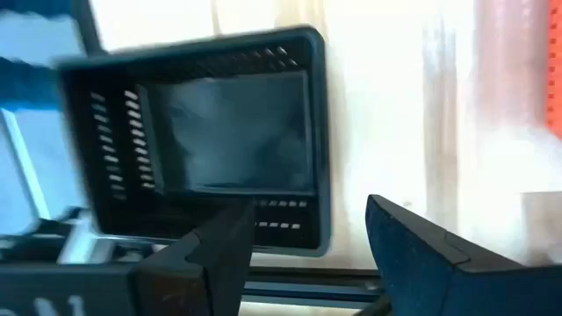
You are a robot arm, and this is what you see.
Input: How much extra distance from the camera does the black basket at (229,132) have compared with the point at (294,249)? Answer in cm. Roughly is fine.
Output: 5
